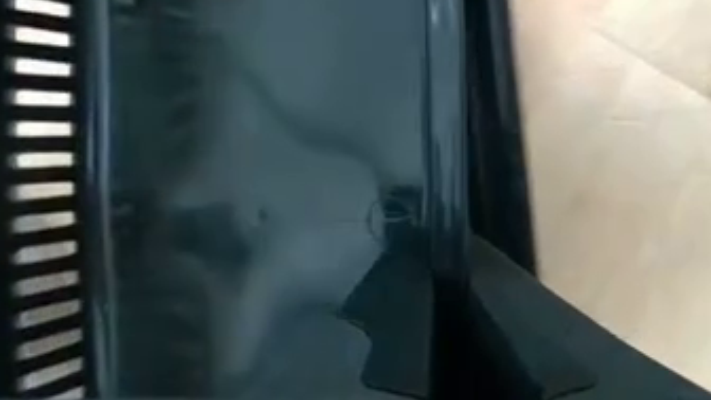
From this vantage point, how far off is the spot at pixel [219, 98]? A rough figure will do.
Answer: 18 centimeters
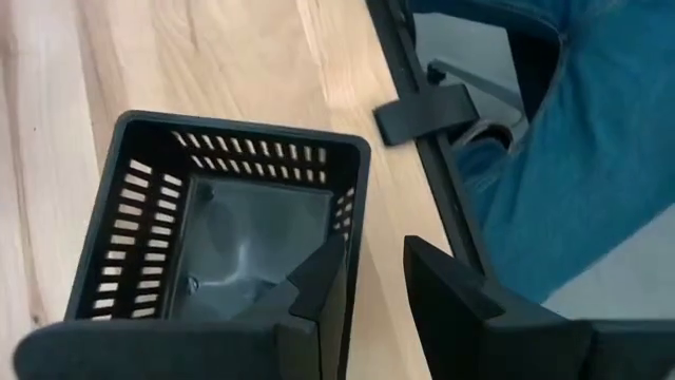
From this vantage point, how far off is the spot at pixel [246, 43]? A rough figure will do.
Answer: 22 centimeters
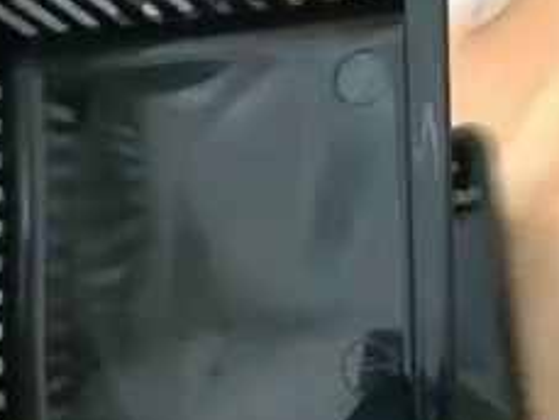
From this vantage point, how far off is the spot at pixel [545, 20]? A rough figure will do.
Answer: 33 centimeters
